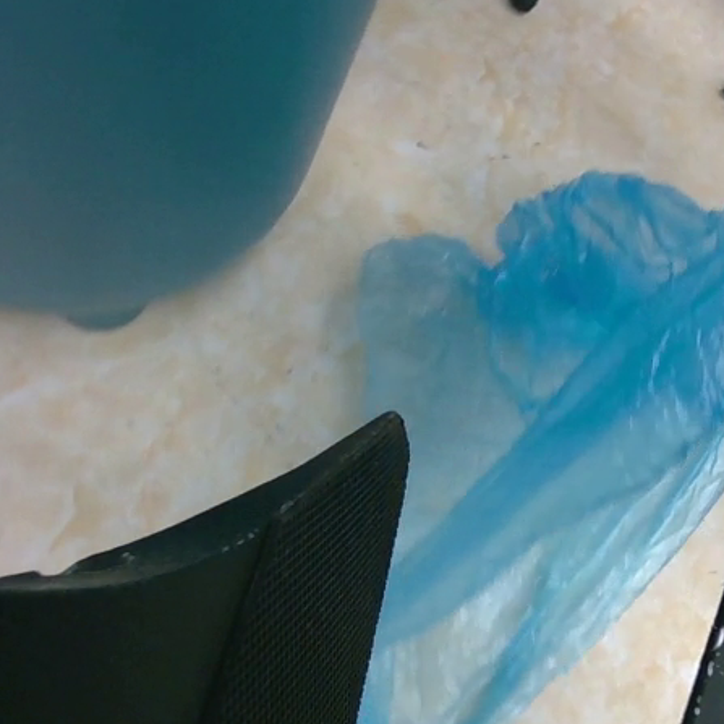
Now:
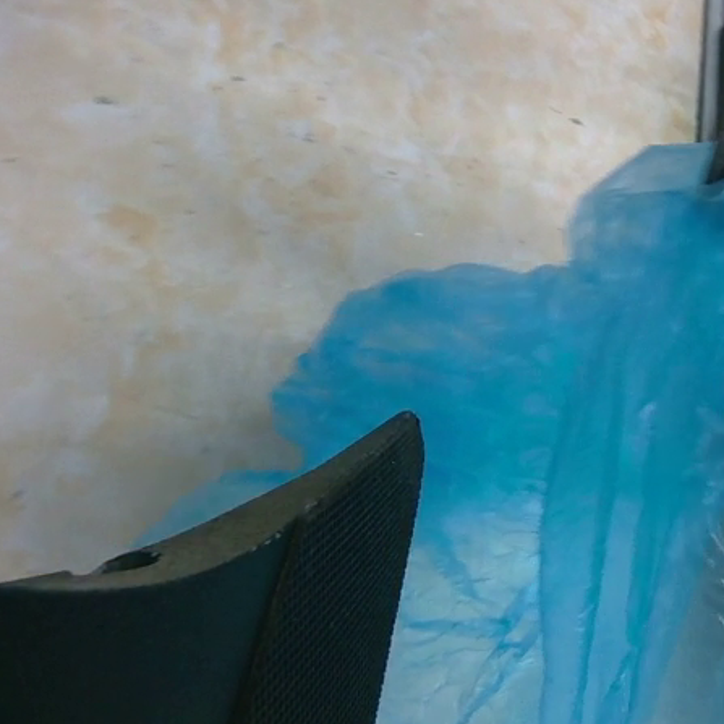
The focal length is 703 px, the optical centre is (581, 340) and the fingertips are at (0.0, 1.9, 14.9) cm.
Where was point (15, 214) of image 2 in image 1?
[347, 197]
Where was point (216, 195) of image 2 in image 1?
[468, 227]
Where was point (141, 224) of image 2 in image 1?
[416, 228]
